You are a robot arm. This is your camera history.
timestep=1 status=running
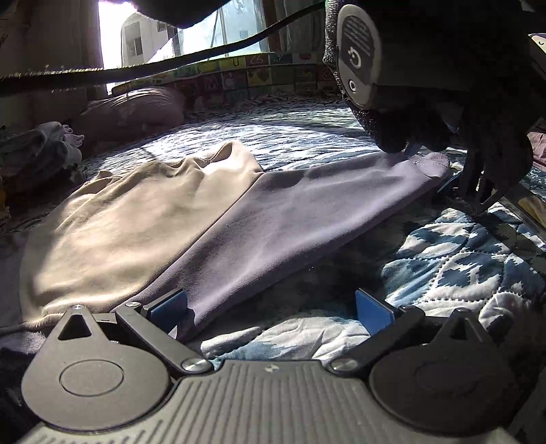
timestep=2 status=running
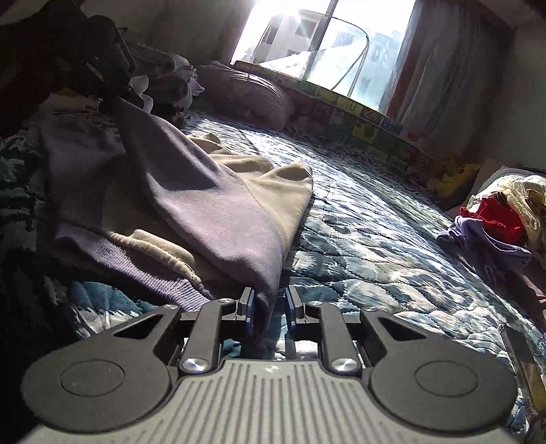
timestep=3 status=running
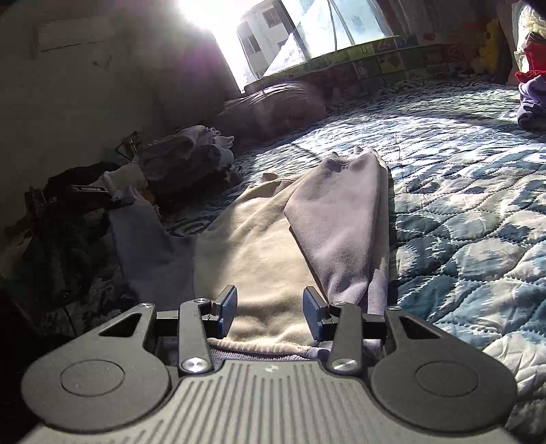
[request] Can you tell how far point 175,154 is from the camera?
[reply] 59.6 centimetres
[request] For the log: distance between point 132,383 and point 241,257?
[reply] 23.7 centimetres
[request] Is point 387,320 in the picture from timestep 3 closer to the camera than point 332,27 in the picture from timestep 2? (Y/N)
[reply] Y
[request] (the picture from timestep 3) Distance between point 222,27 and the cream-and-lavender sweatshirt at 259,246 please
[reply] 214.2 centimetres
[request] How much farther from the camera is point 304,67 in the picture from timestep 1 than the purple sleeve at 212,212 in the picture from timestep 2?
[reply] 137.0 centimetres
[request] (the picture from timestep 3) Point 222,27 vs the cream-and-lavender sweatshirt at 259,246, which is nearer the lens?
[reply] the cream-and-lavender sweatshirt at 259,246
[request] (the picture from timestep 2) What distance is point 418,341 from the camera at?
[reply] 6.1 centimetres
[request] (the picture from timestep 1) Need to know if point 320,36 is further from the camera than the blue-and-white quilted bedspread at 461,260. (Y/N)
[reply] Y
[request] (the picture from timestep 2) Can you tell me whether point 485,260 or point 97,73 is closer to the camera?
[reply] point 97,73
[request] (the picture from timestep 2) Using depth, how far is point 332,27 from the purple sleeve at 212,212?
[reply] 207.5 centimetres
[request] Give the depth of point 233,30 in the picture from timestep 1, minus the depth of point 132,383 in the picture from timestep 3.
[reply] 134.8 centimetres
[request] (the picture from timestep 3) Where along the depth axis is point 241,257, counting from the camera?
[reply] 28.2 centimetres
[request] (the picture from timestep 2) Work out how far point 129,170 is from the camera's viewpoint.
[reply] 24.1 centimetres
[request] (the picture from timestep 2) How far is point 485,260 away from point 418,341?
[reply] 63.1 centimetres
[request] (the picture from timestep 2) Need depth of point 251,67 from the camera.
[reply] 162.8 centimetres
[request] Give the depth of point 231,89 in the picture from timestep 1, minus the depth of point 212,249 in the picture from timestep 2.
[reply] 144.4 centimetres
